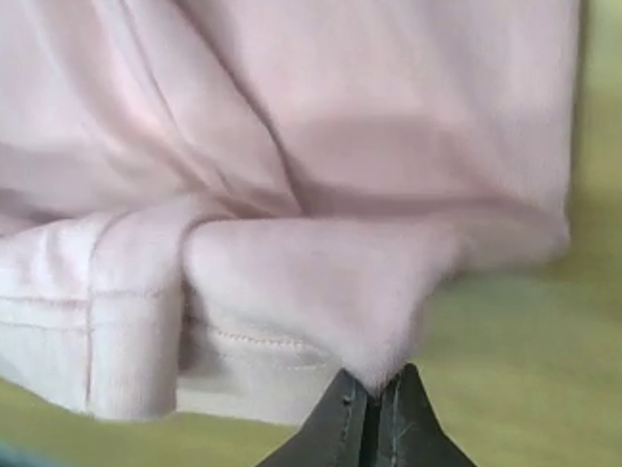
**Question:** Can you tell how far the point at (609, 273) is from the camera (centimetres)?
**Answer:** Around 17.0 cm

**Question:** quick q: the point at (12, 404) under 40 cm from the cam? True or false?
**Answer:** True

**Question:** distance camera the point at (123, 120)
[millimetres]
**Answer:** Around 216 mm

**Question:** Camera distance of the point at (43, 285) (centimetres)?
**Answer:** Around 18.8 cm

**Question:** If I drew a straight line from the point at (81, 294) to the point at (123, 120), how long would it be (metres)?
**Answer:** Around 0.057 m

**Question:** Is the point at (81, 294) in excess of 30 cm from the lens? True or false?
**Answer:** False

